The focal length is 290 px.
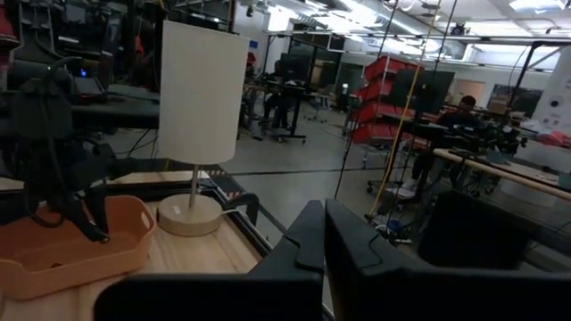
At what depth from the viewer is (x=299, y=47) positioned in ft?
16.55

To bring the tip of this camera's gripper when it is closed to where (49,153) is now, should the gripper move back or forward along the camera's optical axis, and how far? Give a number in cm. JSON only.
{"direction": "forward", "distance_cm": 26.7}

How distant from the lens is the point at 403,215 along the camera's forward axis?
9.562 feet

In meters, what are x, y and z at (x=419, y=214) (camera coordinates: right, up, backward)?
(1.202, -0.481, -2.635)

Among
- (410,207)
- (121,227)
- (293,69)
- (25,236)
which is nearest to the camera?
(25,236)

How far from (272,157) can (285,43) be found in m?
2.39

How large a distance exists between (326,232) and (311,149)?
4795mm

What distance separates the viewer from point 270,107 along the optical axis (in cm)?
493.0

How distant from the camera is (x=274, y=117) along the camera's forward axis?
16.626ft

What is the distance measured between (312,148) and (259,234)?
14.017ft

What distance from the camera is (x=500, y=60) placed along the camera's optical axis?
4370 mm

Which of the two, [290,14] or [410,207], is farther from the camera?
[290,14]

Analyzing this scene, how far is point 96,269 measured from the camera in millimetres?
435

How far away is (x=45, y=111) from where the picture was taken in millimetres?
350

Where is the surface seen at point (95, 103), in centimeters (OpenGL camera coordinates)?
(-61.2, 18.4, -90.9)

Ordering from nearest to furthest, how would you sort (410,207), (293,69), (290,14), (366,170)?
1. (410,207)
2. (366,170)
3. (293,69)
4. (290,14)

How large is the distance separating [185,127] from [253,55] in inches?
196.65

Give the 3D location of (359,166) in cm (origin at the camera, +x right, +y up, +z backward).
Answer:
(108.2, -6.7, -436.5)

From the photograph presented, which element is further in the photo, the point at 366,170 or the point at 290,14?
the point at 290,14

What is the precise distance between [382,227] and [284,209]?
0.88m

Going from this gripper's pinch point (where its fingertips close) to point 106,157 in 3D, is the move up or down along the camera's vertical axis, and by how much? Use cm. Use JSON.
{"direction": "up", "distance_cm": 2.5}

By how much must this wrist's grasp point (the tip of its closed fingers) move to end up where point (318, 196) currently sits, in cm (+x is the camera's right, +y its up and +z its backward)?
(31.9, -35.3, -299.0)

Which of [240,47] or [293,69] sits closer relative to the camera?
[240,47]

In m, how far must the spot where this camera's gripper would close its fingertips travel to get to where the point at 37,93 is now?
0.41

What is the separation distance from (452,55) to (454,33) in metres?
0.37

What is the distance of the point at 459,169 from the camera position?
248.1 centimetres

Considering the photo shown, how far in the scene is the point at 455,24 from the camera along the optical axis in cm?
473.6
